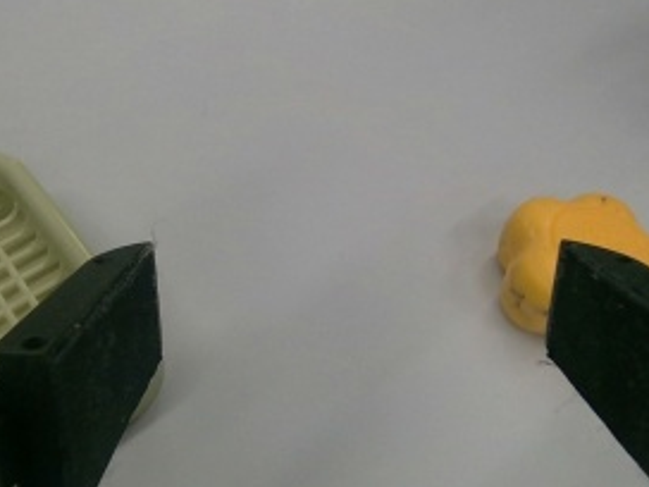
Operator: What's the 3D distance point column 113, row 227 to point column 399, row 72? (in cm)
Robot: 18.3 centimeters.
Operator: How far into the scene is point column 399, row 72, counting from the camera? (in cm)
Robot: 30.3 centimeters.
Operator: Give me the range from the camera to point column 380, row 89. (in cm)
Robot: 29.2 centimeters.
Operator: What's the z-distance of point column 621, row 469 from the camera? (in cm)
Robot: 18.1 centimeters.
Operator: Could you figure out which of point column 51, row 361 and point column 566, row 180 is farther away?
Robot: Point column 566, row 180.
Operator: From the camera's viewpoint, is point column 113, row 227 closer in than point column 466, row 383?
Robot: No.
